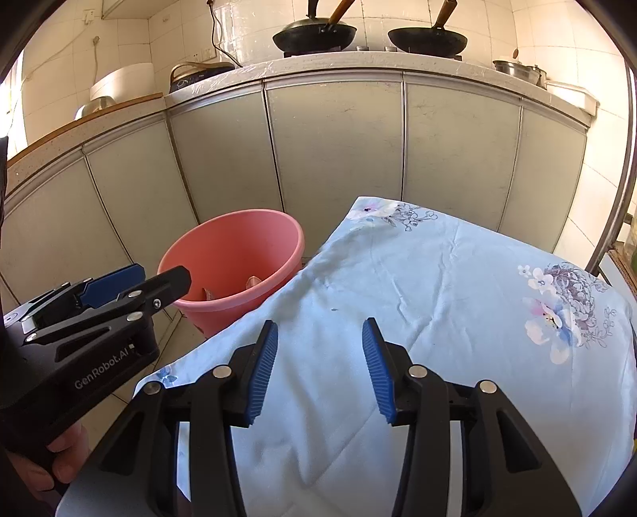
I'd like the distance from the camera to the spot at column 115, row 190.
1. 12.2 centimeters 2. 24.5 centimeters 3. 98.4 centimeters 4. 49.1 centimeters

4

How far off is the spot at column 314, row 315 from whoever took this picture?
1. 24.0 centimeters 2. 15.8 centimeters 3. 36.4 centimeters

1

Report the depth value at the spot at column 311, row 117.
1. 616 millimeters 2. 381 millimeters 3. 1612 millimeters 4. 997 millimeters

1

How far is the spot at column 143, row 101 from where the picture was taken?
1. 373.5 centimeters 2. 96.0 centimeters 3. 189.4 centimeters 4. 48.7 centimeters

4

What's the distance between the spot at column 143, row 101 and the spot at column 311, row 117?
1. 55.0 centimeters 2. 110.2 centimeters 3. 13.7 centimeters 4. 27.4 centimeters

1

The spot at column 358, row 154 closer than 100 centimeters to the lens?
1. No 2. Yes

2

